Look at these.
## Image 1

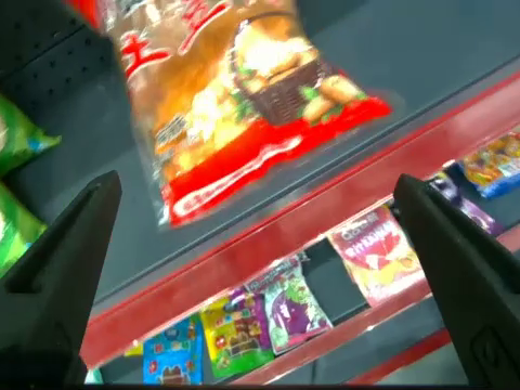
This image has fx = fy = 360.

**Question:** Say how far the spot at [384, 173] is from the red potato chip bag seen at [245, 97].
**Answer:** 4.3 in

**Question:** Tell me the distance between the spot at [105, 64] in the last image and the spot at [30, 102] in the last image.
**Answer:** 4.1 in

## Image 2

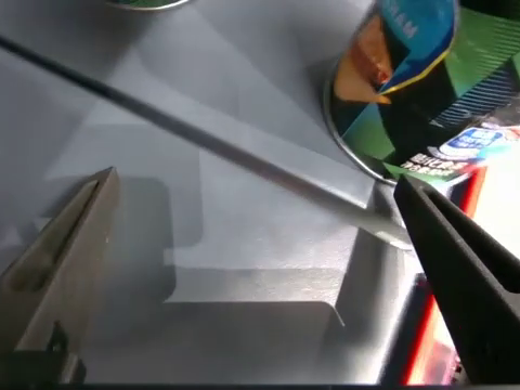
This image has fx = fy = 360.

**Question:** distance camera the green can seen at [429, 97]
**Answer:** 4.0 in

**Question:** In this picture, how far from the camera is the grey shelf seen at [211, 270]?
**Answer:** 4.8 in

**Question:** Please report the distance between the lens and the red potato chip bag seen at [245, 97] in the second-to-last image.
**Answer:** 9.4 in

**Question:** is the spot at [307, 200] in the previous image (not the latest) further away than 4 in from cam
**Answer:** Yep

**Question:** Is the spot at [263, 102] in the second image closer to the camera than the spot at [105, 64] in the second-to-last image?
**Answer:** Yep

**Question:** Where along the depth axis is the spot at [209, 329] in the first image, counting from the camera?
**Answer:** 24.4 in

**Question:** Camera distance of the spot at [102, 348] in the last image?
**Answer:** 4.4 in

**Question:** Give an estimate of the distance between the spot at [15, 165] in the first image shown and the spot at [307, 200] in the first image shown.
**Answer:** 12.7 in

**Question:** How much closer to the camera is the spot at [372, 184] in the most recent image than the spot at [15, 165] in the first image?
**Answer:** 9.1 in

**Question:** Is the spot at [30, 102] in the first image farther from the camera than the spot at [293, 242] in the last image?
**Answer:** Yep

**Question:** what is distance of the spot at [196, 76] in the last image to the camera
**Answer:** 5.6 in

